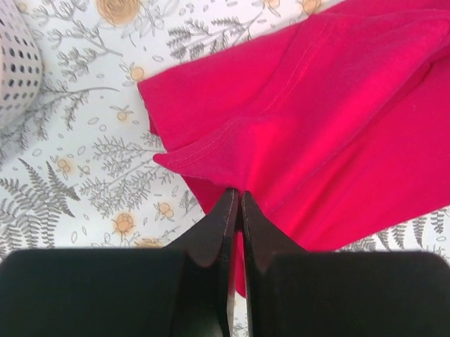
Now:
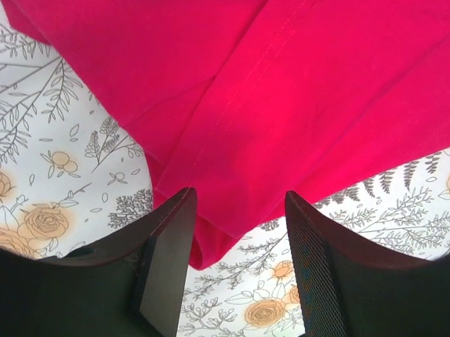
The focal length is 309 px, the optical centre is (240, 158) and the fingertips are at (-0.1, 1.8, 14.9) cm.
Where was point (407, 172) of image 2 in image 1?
[416, 230]
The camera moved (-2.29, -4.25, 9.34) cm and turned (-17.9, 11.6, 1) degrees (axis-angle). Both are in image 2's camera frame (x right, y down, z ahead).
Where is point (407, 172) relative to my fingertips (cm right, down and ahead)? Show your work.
Same point in image 1: (416, 230)
Lens distortion: small
With the camera's turn undone = (416, 230) rotated by (17.9, -11.6, -1) degrees = (338, 128)
Disparity in x = 338 - 407 = -69 px
Pixels from centre = 338 - 240 = 98 px
Depth = (focal length * move right - pixels from centre * move ahead) / disparity = (309 * (-2.29) - 98 * 9.34) / (-69) = (-707.61 - 915.32) / (-69) = -1622.93 / (-69) = 23.5 cm
Right of the camera = (x - centre x) * depth / focal length = (407 - 240) * 23.5 / 309 = 12.7 cm
Down from the camera = (y - centre y) * depth / focal length = (172 - 158) * 23.5 / 309 = 1.1 cm
From the fingertips = (right, down, depth) - fingertips = (12.7, 1.1, 23.5) - (-0.1, 1.8, 14.9) = (12.8, -0.7, 8.6) cm
Between the fingers? no
